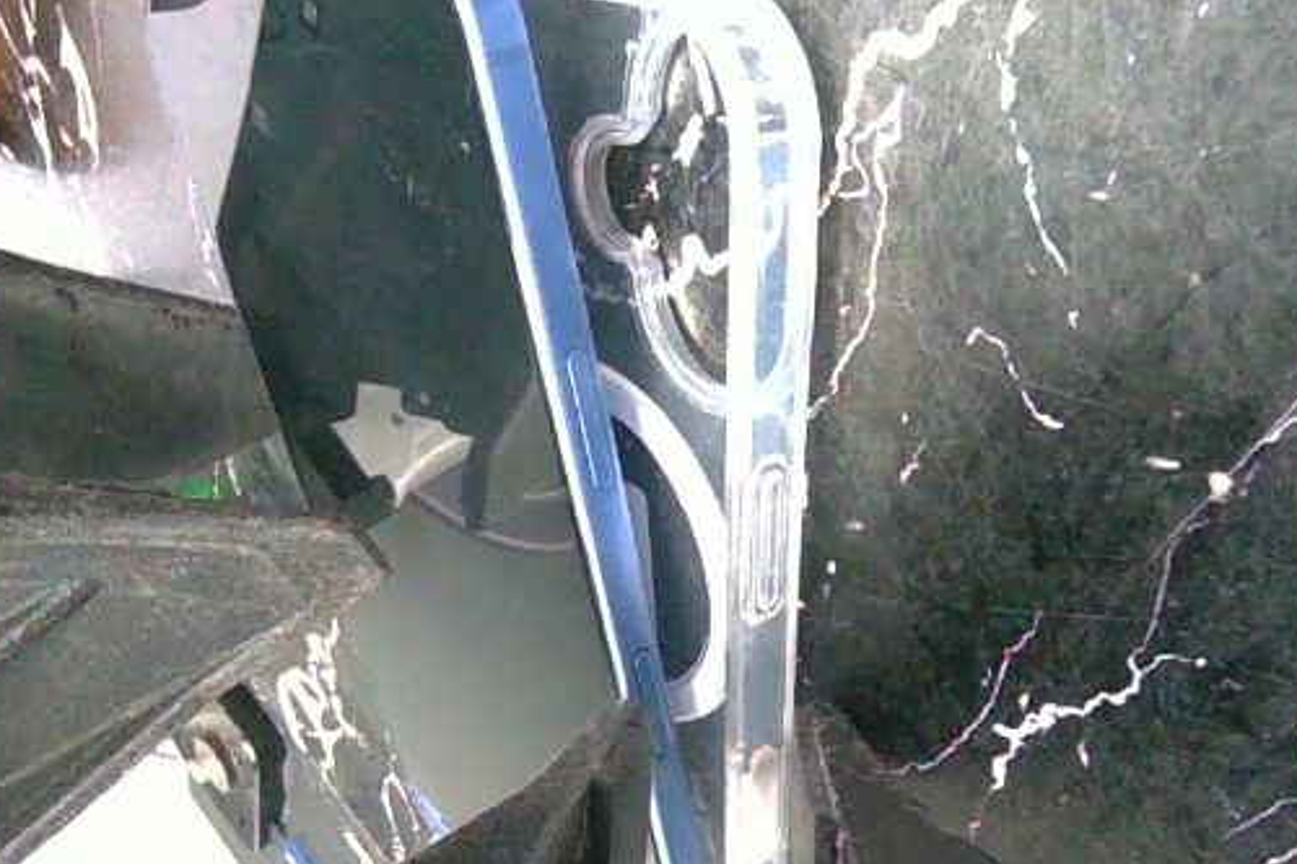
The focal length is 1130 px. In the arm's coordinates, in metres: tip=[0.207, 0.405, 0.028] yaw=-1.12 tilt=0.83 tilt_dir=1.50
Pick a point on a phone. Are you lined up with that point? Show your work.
Phone: at (395, 240)
Going straight down, the gripper lands at: (730, 714)
Gap right in the picture: about -0.053 m
Gap up in the picture: about 0.057 m
Picture right, in the arm's axes = (cos(yaw), sin(yaw)) = (cos(-1.12), sin(-1.12)) = (0.436, -0.900)
Picture up, in the arm's axes = (-sin(yaw), cos(yaw)) = (0.900, 0.436)
Move = gap right * picture right + gap up * picture up = -0.053 * (0.436, -0.900) + 0.057 * (0.900, 0.436) = (0.028, 0.073) m
Target = tip + move = (0.207, 0.405) + (0.028, 0.073) = (0.235, 0.478) m
Length of the move = sqrt(0.028^2 + 0.073^2) = 0.078 m
Lined up (within 0.02 m)? 0.078 >= 0.02, so no
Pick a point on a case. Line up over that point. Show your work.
Case: at (670, 53)
Going straight down, the gripper lands at: (730, 714)
Gap right in the picture: about -0.010 m
Gap up in the picture: about 0.079 m
Picture right, in the arm's axes = (cos(yaw), sin(yaw)) = (cos(-1.12), sin(-1.12)) = (0.436, -0.900)
Picture up, in the arm's axes = (-sin(yaw), cos(yaw)) = (0.900, 0.436)
Move = gap right * picture right + gap up * picture up = -0.010 * (0.436, -0.900) + 0.079 * (0.900, 0.436) = (0.067, 0.043) m
Target = tip + move = (0.207, 0.405) + (0.067, 0.043) = (0.274, 0.448) m
Length of the move = sqrt(0.067^2 + 0.043^2) = 0.080 m
Lined up before moving (within 0.02 m)? 0.080 >= 0.02, so no
